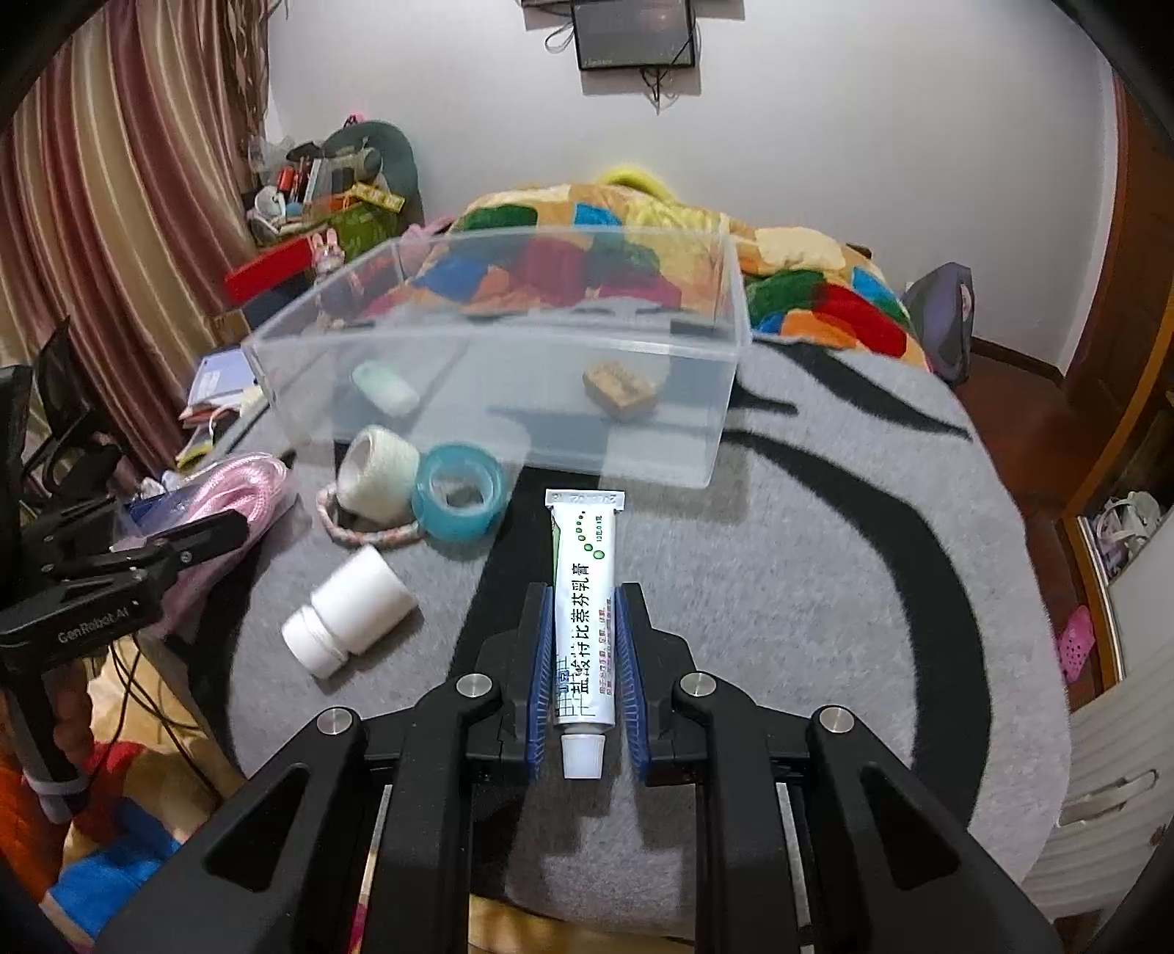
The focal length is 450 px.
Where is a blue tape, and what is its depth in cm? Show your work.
Position in the image: (458, 465)
Endpoints: (413, 492), (505, 492)
Apparent size = 505 - 413 = 92 px
True size ≈ 3.8 cm
Distance from the camera = focal length · true size / apparent size = 450 · 3.8 / 92 = 18.6 cm
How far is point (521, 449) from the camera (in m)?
0.21
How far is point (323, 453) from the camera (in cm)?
24.0
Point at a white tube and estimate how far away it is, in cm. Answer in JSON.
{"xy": [580, 514], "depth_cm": 13.7}
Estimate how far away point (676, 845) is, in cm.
9.9
